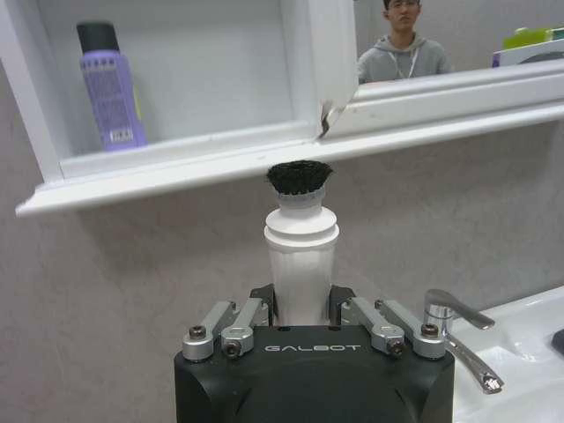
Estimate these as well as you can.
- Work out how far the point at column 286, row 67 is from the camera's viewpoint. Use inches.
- Around 17.0 inches
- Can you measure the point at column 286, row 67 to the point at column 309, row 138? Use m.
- Around 0.122 metres
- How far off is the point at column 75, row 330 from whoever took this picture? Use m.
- Around 0.459 metres
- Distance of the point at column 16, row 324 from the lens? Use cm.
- Around 43.9 centimetres
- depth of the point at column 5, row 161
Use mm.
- Around 391 millimetres
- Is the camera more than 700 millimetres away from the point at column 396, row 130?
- No
